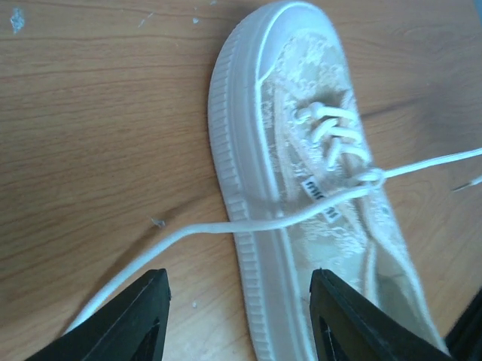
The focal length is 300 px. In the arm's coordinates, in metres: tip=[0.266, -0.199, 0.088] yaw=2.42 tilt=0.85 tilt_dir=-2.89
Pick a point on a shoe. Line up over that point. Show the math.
Shoe: at (288, 142)
Spot straight below the gripper: (164, 273)
Offset right in the picture ≈ 0.047 m
Offset up in the picture ≈ 0.068 m
Picture right, in the arm's axes = (cos(yaw), sin(yaw)) = (cos(2.42), sin(2.42)) = (-0.751, 0.661)
Picture up, in the arm's axes = (-sin(yaw), cos(yaw)) = (-0.661, -0.751)
Move = offset right × picture right + offset up × picture up = 0.047 × (-0.751, 0.661) + 0.068 × (-0.661, -0.751) = (-0.080, -0.020) m
Goal = tip + move = (0.266, -0.199) + (-0.080, -0.020) = (0.186, -0.219) m
Distance to move = √((-0.080)² + (-0.020)²) = 0.082 m
Lined up to begin with (within 0.02 m)? 0.082 ≥ 0.02, so no
